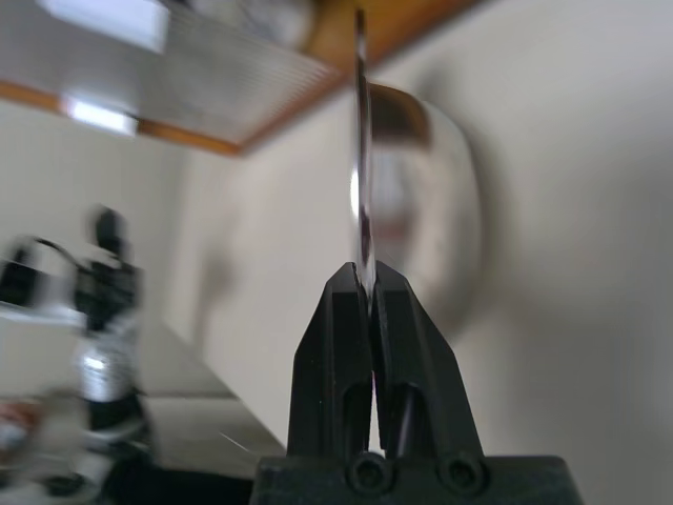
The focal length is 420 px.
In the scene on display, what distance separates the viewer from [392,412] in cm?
7.0

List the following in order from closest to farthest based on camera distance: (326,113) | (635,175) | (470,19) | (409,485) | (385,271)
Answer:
1. (409,485)
2. (385,271)
3. (635,175)
4. (470,19)
5. (326,113)

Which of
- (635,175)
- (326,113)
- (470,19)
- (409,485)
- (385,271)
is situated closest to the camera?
(409,485)

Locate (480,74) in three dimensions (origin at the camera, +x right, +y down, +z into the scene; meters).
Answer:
(0.074, -0.088, 0.205)

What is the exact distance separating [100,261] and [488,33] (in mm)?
420

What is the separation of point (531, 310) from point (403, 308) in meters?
0.12

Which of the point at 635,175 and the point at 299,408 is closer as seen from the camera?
the point at 299,408

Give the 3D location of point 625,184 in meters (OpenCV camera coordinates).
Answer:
(0.106, -0.024, 0.148)

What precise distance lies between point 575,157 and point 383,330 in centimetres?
13.3

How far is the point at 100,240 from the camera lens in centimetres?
43.8

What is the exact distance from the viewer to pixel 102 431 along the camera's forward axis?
1.505 feet

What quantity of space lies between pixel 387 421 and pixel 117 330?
45.6cm

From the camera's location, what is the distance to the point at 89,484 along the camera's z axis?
423 mm

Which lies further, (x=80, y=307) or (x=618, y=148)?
(x=80, y=307)

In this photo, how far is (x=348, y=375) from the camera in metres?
0.07

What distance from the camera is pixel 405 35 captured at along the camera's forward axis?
0.819 ft

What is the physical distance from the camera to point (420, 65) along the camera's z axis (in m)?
0.24

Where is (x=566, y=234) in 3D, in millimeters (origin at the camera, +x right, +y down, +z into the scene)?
(94, -7, 165)

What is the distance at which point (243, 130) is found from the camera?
451 millimetres

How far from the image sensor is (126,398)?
0.48 m

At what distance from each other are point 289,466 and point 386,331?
29 mm

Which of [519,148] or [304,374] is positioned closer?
[304,374]

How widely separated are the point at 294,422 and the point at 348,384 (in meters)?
0.01
